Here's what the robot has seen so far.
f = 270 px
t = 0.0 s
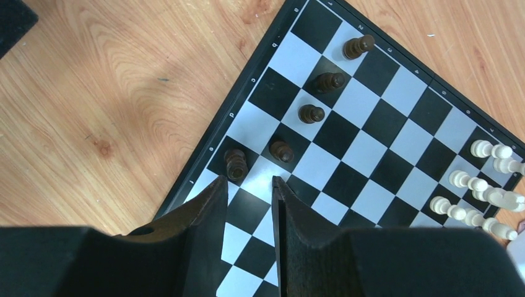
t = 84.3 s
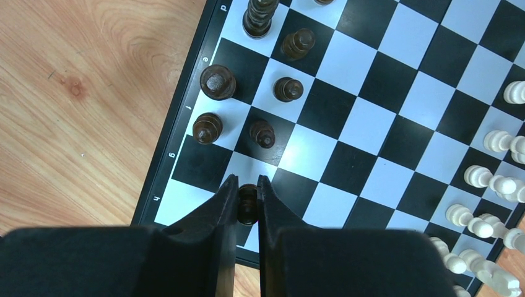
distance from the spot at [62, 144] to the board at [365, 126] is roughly 8.1 inches
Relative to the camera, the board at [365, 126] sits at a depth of 7.1 inches.
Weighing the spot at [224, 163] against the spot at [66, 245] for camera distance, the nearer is the spot at [66, 245].
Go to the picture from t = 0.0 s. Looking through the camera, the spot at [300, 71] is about 8.4 inches away.
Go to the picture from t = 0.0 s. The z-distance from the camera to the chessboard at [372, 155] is 9.1 inches.
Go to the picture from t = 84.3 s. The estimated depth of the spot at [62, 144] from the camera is 7.0 inches.
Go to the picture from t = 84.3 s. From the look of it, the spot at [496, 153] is 7.7 inches from the camera.
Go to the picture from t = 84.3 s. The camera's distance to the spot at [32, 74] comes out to 6.6 inches.
